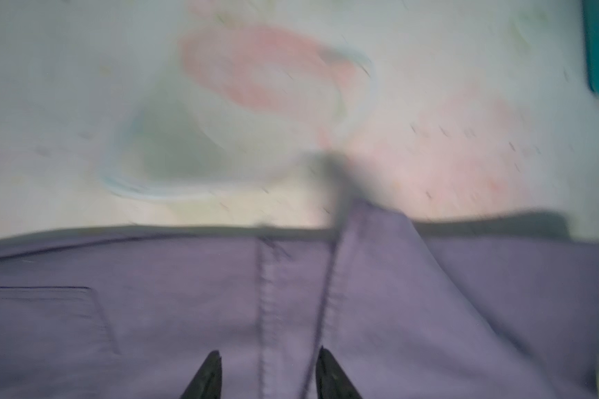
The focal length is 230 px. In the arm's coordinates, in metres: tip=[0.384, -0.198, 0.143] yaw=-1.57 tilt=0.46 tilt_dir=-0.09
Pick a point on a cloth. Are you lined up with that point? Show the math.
Cloth: at (86, 323)
Going straight down, the gripper lands at: (260, 278)
Offset right in the image: about -0.164 m
Offset up in the image: about -0.038 m
Image right, in the arm's axes = (cos(yaw), sin(yaw)) = (cos(-1.57), sin(-1.57)) = (0.001, -1.000)
Image up, in the arm's axes = (-sin(yaw), cos(yaw)) = (1.000, 0.001)
Move = offset right * image right + offset up * image up = -0.164 * (0.001, -1.000) + (-0.038) * (1.000, 0.001) = (-0.038, 0.164) m
Target = tip + move = (0.384, -0.198) + (-0.038, 0.164) = (0.346, -0.034) m
Length of the move = sqrt((-0.038)^2 + 0.164^2) = 0.168 m
Lined up (within 0.02 m)? 0.168 >= 0.02, so no
